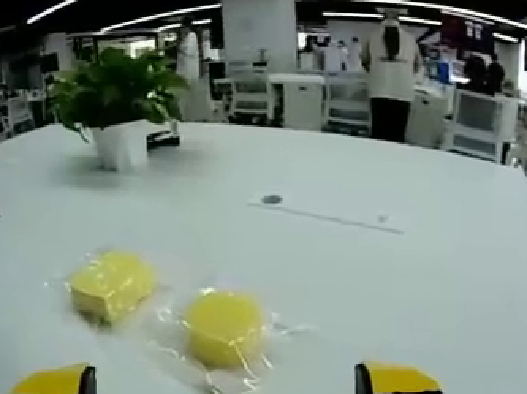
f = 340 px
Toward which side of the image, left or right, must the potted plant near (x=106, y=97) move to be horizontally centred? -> right
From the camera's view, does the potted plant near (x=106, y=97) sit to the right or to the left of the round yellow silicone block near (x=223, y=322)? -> left
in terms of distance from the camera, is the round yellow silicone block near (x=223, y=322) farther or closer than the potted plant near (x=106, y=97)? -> closer
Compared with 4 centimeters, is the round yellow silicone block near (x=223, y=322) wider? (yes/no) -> Yes.
